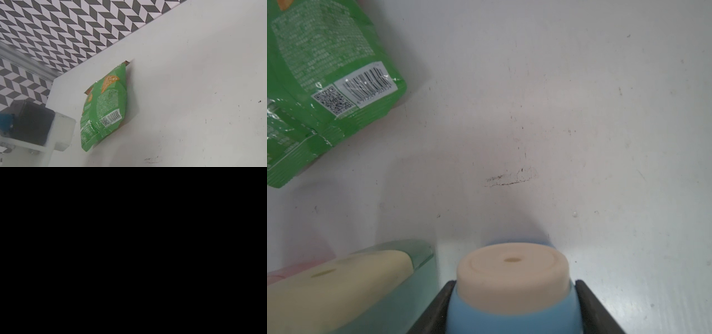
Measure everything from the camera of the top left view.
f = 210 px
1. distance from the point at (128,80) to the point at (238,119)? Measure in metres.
0.243 m
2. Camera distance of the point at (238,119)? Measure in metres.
0.233 m
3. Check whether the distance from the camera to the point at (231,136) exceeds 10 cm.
yes
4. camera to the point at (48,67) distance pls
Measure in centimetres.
77.5 cm
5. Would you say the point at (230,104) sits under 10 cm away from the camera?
no
